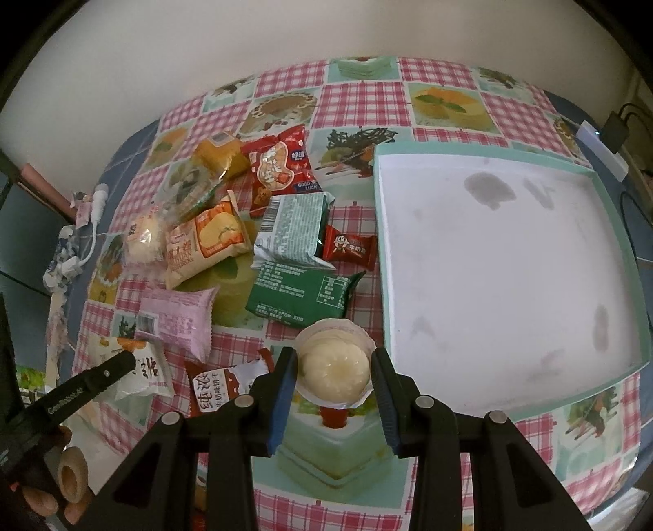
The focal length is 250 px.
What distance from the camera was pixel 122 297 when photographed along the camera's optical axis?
9.63 inches

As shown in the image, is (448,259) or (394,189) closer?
(448,259)

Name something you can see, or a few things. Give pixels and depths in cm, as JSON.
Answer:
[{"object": "counter", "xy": [359, 98], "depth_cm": 27.2}, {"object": "round cream pastry", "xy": [333, 368], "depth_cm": 10.1}, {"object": "shallow teal-rimmed tray", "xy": [490, 262], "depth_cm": 17.2}]

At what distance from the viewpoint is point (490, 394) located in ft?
0.465

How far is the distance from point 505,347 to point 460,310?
4.7cm

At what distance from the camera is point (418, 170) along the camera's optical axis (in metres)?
0.210

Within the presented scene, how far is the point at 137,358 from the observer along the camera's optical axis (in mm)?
166

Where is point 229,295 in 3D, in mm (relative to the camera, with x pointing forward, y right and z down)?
(210, -90, 7)

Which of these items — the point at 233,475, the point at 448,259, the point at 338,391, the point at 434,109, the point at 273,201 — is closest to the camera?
the point at 233,475

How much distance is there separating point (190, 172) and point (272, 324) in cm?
26.6

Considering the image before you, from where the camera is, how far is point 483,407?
140 mm

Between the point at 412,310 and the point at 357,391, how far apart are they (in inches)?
3.39

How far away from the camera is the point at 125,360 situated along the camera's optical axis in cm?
15.3

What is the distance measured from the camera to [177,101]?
40.4 centimetres

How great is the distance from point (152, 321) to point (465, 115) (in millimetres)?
417

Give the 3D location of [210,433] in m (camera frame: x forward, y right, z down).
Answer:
(0.062, -0.038, 0.046)

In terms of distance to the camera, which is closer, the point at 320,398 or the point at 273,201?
the point at 320,398

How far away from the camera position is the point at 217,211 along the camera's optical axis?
202mm
